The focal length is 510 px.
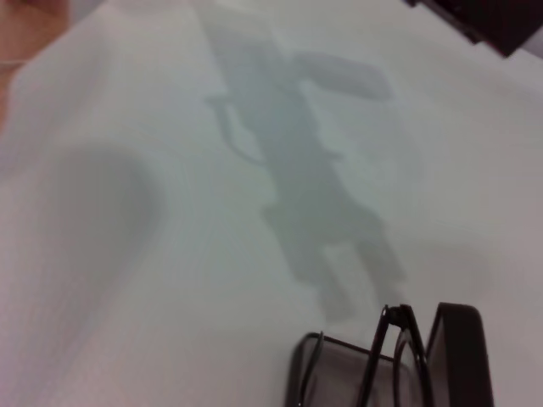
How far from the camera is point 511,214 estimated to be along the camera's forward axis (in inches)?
18.19

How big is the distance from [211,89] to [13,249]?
0.203 meters

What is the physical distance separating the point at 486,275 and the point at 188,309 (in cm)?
23.3

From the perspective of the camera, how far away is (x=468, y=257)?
1.339 ft

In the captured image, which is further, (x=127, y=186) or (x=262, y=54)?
(x=262, y=54)

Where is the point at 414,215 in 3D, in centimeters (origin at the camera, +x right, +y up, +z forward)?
(11.0, -0.9, 41.4)

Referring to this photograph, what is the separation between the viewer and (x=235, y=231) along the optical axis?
35.4 centimetres

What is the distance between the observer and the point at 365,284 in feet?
1.172

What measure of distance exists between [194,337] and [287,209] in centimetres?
11.5

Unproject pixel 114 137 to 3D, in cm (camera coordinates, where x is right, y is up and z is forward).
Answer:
(-12.1, 5.0, 38.4)

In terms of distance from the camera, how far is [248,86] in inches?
17.58

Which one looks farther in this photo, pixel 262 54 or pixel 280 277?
pixel 262 54

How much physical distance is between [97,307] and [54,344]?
1.18 inches

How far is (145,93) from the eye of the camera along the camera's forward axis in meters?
0.420

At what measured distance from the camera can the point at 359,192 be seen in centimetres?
40.9

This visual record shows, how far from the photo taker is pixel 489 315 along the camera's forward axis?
14.98 inches
